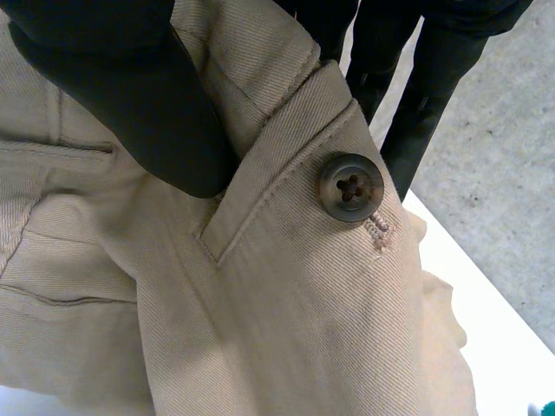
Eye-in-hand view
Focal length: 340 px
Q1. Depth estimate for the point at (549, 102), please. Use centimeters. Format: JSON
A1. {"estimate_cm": 53.1}

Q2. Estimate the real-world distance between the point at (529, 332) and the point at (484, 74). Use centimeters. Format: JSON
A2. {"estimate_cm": 44.2}

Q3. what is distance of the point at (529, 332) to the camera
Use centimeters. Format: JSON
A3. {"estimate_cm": 56.5}

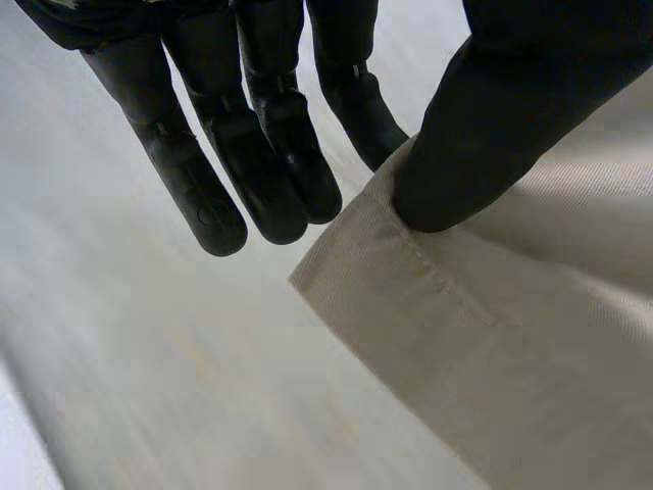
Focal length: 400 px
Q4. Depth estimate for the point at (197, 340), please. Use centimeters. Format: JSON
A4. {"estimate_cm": 59.9}

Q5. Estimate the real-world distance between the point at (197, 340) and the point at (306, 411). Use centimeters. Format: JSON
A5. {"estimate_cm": 19.3}

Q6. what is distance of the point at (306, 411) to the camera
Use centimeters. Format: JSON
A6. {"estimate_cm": 57.1}

